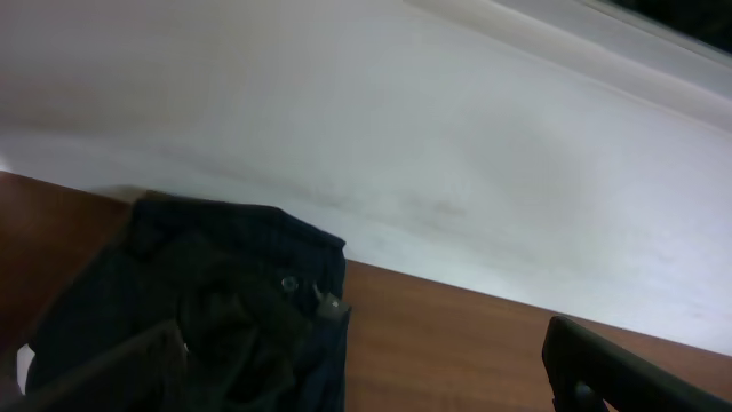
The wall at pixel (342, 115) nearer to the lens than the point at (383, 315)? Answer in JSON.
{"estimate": true}
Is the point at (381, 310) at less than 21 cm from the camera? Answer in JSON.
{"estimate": false}
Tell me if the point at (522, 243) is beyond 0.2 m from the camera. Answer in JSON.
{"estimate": true}
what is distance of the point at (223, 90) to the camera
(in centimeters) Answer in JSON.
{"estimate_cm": 31.1}
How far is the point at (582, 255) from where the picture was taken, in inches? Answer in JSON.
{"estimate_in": 17.9}
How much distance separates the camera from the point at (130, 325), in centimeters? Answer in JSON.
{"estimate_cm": 32.0}
